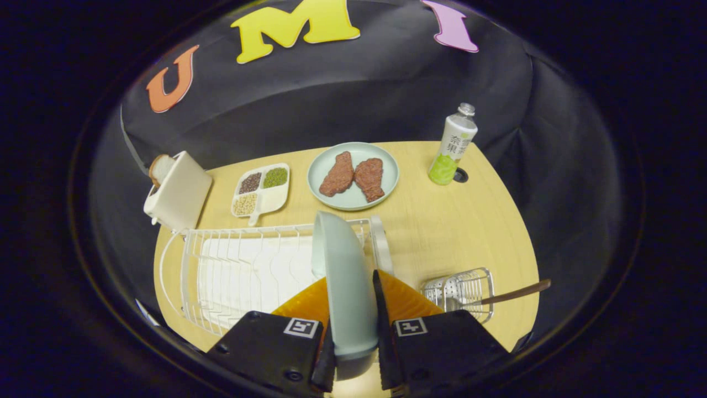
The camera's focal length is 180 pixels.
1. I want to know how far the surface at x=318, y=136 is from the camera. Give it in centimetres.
56.1 centimetres
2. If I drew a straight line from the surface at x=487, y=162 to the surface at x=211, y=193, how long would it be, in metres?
0.932 metres
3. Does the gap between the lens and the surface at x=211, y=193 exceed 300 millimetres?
yes
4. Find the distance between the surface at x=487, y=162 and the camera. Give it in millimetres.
447 millimetres
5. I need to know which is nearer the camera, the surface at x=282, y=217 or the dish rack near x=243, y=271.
the dish rack near x=243, y=271
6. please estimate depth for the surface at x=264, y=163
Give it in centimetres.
50.7 centimetres
